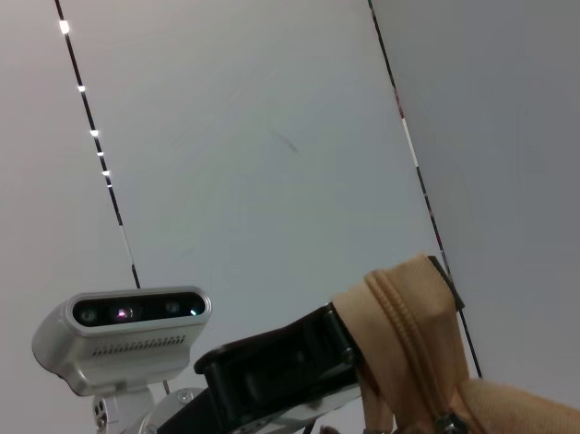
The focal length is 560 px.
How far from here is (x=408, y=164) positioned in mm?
839

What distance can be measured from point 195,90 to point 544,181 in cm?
46.1

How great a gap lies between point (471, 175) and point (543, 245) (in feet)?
0.441

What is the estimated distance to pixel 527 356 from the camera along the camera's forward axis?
0.739 m

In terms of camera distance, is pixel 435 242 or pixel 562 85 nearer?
pixel 562 85

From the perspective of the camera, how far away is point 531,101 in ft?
2.061

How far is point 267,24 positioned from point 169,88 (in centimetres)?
17.5

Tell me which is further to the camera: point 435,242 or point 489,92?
point 435,242

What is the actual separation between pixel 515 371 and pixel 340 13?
572 mm

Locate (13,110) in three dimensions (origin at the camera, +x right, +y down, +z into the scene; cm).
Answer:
(-34.6, -13.4, 70.9)

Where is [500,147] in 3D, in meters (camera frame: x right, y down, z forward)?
(0.259, -0.085, 0.690)

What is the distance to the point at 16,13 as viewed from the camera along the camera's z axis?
725 mm

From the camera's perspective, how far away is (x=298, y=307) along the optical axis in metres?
0.773

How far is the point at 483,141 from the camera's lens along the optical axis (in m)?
0.712

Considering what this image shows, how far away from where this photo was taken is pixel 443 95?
759 millimetres

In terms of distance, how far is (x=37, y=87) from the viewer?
720 millimetres
